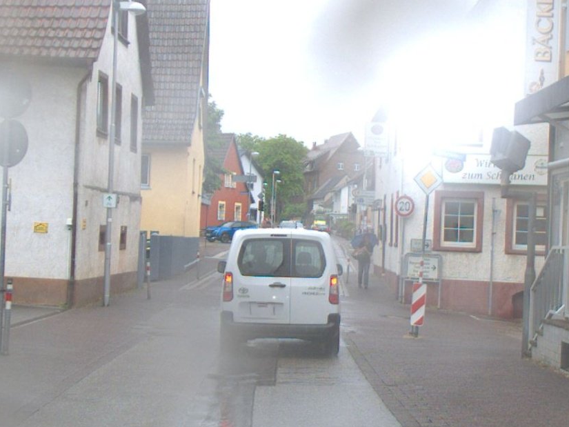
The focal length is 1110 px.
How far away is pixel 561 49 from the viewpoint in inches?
775

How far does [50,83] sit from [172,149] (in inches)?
627

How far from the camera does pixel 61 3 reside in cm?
2479

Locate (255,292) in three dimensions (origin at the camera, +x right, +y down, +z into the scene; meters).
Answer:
(-0.41, 1.06, 15.73)

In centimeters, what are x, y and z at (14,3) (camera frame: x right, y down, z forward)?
(-601, -445, 2490)

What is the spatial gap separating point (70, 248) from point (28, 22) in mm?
4887

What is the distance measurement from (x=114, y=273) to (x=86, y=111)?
5.03 metres

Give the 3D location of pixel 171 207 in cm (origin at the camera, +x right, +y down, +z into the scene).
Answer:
(-403, -18, 3977)

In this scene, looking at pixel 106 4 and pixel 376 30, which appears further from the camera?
pixel 106 4

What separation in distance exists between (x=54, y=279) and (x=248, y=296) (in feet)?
30.1

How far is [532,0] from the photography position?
769 inches

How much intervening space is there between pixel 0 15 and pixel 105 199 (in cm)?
452

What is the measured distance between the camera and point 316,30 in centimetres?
2094

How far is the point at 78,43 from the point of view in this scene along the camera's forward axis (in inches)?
942

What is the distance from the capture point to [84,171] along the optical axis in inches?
937

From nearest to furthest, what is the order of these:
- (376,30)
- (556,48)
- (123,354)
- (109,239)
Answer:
(123,354) → (556,48) → (376,30) → (109,239)

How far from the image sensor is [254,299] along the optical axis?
15711 mm

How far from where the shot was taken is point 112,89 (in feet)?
86.0

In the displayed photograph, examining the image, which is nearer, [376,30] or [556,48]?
[556,48]

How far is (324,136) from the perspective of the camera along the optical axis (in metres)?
21.3

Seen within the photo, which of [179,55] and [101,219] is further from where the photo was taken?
[179,55]

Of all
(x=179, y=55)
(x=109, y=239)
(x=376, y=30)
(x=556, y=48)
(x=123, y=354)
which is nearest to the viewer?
(x=123, y=354)

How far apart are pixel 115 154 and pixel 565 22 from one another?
33.2ft
